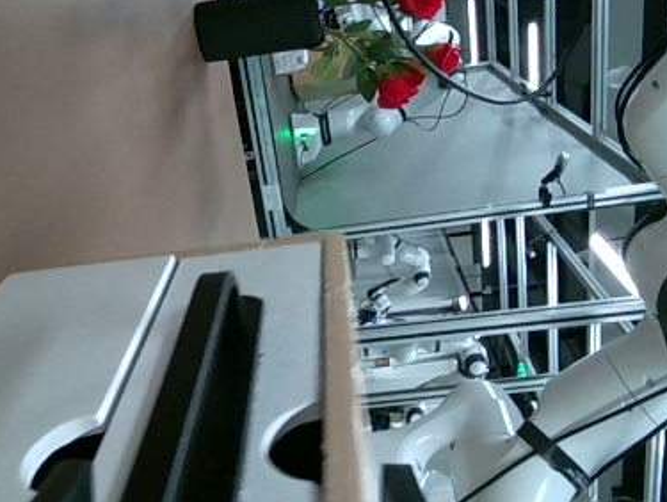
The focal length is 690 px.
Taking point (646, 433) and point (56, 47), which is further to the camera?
point (646, 433)

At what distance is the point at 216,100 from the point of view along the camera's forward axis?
1214 millimetres

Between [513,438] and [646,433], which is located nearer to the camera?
[646,433]

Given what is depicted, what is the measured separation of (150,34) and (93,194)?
32.4 cm

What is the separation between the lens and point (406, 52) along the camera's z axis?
109.7cm

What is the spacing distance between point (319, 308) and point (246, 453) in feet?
0.314

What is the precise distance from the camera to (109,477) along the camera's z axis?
228 mm

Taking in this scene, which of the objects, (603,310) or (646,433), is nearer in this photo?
(646,433)

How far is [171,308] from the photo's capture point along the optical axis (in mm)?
334

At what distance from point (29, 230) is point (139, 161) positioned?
0.916ft

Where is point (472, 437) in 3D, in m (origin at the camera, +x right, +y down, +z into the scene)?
(0.173, 0.234, 0.889)

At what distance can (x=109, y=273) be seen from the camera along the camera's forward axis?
0.372 meters

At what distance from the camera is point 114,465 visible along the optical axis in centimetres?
23.3

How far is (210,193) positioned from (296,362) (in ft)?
2.679

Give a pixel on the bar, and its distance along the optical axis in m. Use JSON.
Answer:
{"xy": [178, 490], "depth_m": 0.185}

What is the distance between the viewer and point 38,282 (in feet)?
1.220

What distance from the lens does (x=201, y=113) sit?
3.522 feet

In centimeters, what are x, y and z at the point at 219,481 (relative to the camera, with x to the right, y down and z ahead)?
(-3.7, 7.4, 22.1)
